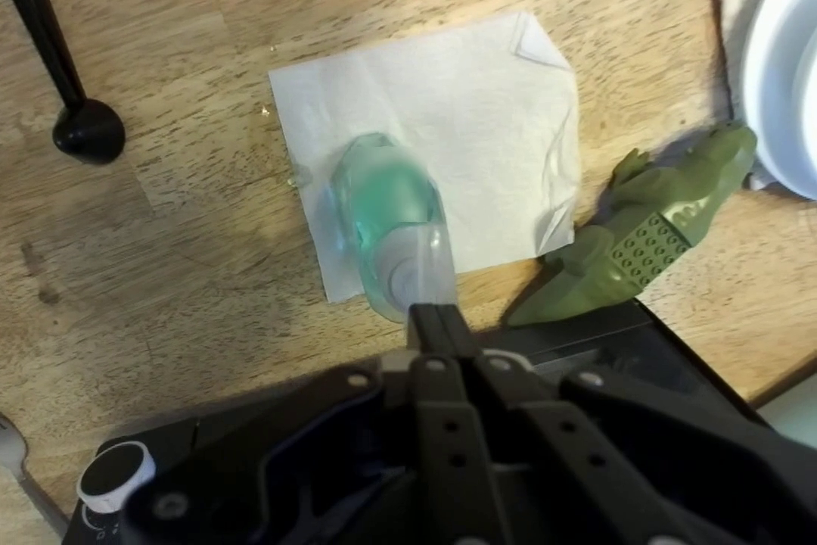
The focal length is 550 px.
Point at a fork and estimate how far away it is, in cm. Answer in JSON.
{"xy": [4, 443], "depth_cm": 39.4}
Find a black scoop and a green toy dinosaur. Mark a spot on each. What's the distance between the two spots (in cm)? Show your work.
Black scoop: at (88, 130), depth ≈ 29.3 cm
Green toy dinosaur: at (636, 234), depth ≈ 29.4 cm
Gap in the image plane ≈ 29.5 cm
Depth gap = 29.4 - 29.3 = 0.1 cm
Straight-line distance = √(gap in the image plane² + depth gap²) = √(29.5² + 0.1²) = 29.5 cm
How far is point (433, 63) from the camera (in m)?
0.305
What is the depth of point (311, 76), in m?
0.306
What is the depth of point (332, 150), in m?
0.321
